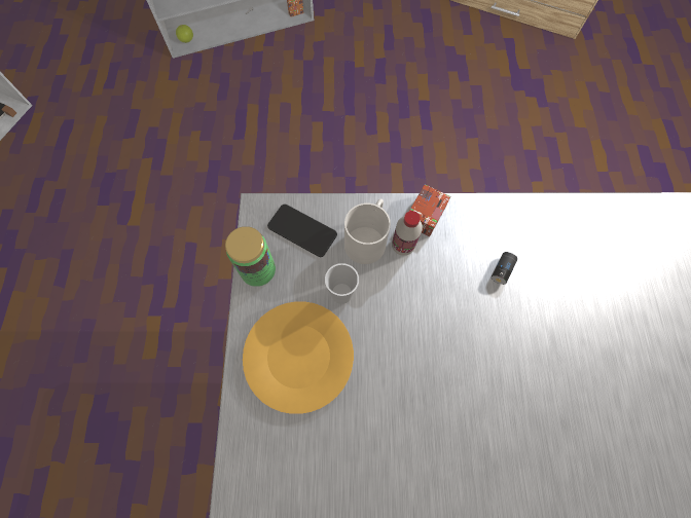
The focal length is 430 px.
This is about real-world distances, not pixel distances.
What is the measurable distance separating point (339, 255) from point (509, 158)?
3.849 feet

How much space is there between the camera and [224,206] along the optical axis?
5.590 ft

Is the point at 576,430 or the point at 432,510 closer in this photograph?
the point at 432,510

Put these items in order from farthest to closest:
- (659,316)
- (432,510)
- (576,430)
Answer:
(659,316) → (576,430) → (432,510)

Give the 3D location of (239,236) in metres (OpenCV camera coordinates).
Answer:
(-0.197, -0.040, 0.791)

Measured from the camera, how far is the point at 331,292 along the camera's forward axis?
81.1cm

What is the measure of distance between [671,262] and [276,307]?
843mm

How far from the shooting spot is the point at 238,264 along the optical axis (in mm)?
792

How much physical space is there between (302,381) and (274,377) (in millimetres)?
56

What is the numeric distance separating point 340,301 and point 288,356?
0.487 feet

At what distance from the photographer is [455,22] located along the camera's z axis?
208.4cm

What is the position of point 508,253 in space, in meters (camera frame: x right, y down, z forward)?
(0.337, -0.011, 0.908)

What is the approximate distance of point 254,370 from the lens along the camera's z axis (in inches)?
32.74

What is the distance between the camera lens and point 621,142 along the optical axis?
1.834 m

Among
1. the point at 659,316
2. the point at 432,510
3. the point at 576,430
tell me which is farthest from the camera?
the point at 659,316

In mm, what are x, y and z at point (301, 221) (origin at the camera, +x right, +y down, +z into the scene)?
(-98, -82, 956)

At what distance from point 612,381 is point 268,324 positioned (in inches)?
26.59

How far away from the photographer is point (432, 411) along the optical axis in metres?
0.820

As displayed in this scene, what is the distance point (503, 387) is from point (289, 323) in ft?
1.422

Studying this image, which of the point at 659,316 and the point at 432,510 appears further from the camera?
the point at 659,316

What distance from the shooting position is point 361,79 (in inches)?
76.68

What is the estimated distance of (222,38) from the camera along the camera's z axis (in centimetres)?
201.9
